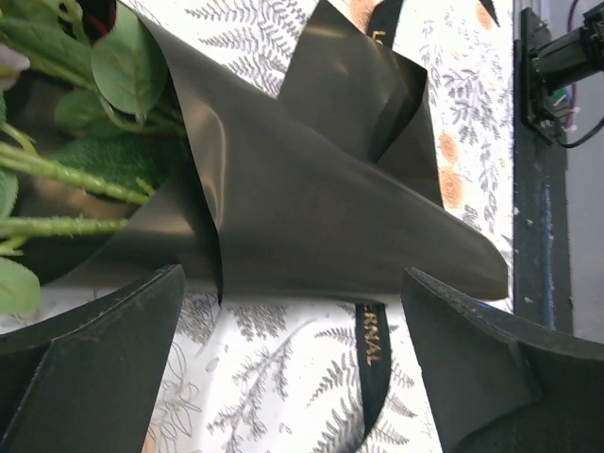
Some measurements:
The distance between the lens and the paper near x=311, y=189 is 0.18 m.
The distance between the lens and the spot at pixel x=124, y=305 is 0.10 m.
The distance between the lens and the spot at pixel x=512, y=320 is 0.09 m.
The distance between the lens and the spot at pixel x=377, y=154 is 0.29 m.
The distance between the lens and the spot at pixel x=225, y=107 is 0.15 m.
